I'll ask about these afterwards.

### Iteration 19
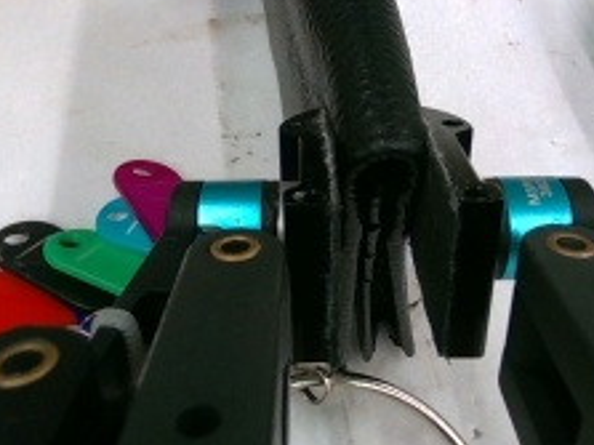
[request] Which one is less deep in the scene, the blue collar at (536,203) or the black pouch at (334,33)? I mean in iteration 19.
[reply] blue collar
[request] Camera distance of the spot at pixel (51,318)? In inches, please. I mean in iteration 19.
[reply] 6.1

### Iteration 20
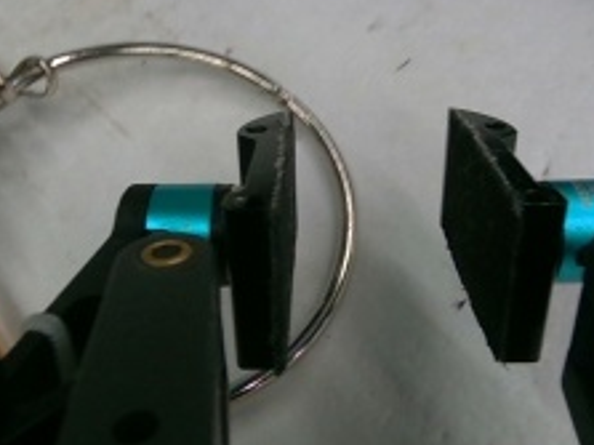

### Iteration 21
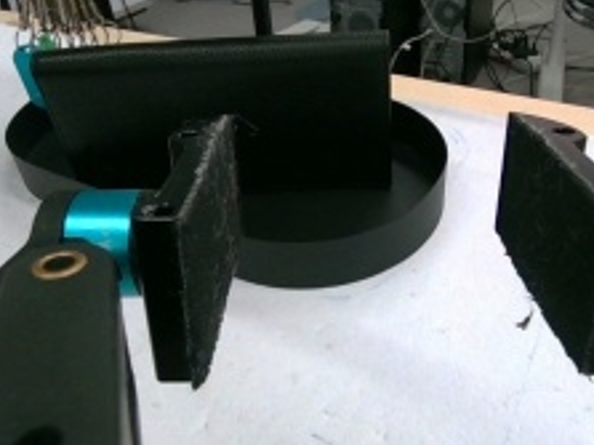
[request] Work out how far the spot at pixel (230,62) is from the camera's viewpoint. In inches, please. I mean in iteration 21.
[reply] 11.5
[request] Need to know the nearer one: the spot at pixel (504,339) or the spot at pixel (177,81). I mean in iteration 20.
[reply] spot at pixel (504,339)
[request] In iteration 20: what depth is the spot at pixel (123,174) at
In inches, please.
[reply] 5.2
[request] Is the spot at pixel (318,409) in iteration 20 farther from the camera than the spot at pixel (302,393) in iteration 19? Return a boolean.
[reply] False
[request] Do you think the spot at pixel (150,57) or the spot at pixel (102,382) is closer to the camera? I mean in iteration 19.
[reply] spot at pixel (102,382)
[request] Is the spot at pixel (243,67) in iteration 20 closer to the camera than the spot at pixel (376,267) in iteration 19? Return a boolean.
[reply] False
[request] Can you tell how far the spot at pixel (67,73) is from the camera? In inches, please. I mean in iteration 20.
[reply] 5.8
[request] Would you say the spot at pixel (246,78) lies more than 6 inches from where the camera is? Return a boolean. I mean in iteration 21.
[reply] True
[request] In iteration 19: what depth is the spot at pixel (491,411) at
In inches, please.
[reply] 6.1
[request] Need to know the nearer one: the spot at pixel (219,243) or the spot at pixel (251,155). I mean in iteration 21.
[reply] spot at pixel (219,243)
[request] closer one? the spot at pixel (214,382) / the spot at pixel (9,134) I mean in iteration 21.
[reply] spot at pixel (214,382)
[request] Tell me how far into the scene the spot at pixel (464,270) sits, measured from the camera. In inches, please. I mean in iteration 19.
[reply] 3.5
